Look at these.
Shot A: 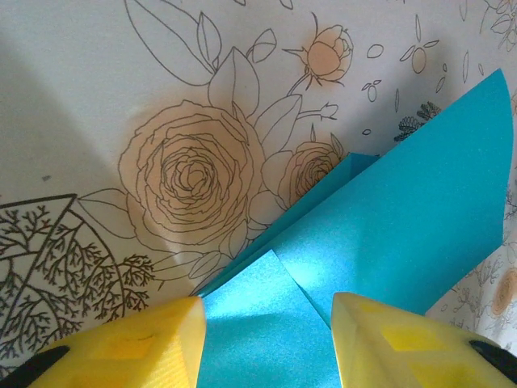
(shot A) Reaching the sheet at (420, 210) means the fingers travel 63 millimetres right, 11 millimetres up and 42 millimetres forward.
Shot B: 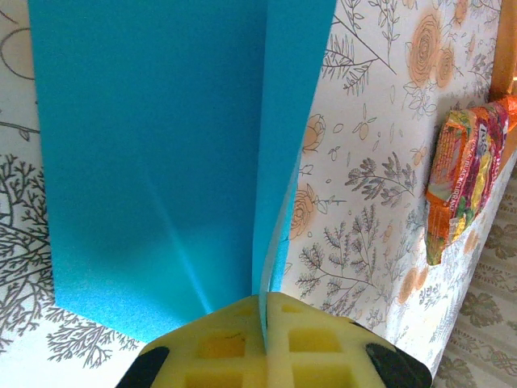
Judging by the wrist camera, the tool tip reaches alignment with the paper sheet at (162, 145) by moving up.
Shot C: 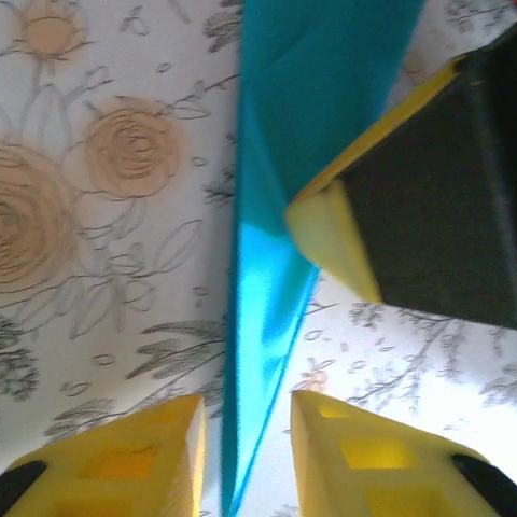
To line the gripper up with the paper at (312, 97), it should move 23 millimetres right and 59 millimetres up.
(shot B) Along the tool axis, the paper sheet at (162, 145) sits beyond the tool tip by 24 millimetres.
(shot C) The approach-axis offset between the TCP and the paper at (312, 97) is 87 millimetres.
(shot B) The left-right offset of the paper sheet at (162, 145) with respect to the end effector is 32 millimetres left.
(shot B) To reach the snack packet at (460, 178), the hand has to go right.
